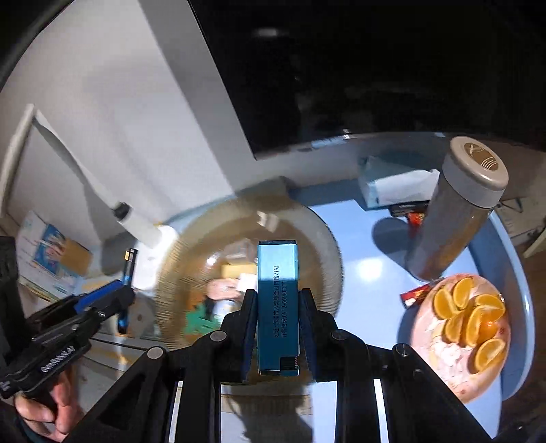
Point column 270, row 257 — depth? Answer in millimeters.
about 119 mm
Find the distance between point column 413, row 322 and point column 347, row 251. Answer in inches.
about 5.9 in
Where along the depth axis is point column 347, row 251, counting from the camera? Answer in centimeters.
about 31.4 cm
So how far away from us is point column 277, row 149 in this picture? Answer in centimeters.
about 21.7 cm
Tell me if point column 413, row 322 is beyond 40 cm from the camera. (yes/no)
no
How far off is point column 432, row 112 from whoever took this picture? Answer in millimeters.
about 156 mm
